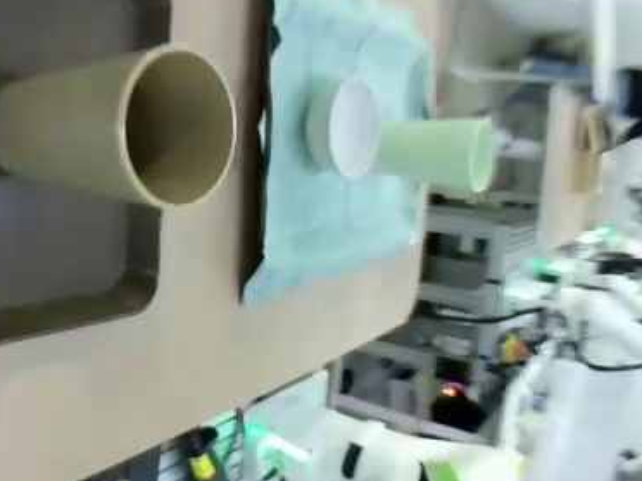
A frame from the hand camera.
**camera to the tan cup seen at column 111, row 128 distance pls
Use a full sentence.**
The camera depth at the tan cup seen at column 111, row 128 is 0.28 m.

**Taking pixel column 145, row 269 as the reference, how far behind it is pixel column 459, row 2 in depth? Use a full sentence.**
Along the optical axis, pixel column 459, row 2 is offset behind pixel column 145, row 269 by 3.16 m.

**Pick the nearer of pixel column 302, row 307 and pixel column 394, row 350. Use a full sentence.**
Of pixel column 302, row 307 and pixel column 394, row 350, nearest the camera position is pixel column 302, row 307.

**How far from the camera would you say pixel column 497, row 264 is? Use a full sentence.**
In camera coordinates, pixel column 497, row 264 has a depth of 2.27 m.

**Can you tell how far pixel column 558, row 114 is from the camera? Use a full sentence.**
The estimated depth of pixel column 558, row 114 from the camera is 2.08 m.

**Give me the depth of pixel column 489, row 14. Use a full sentence.**
Pixel column 489, row 14 is at a depth of 4.15 m.

**Tell me how far it is between pixel column 394, row 350 and the tan cup seen at column 111, row 128. Use a full sentence.**
A string stretched from pixel column 394, row 350 to the tan cup seen at column 111, row 128 would measure 2.33 m.

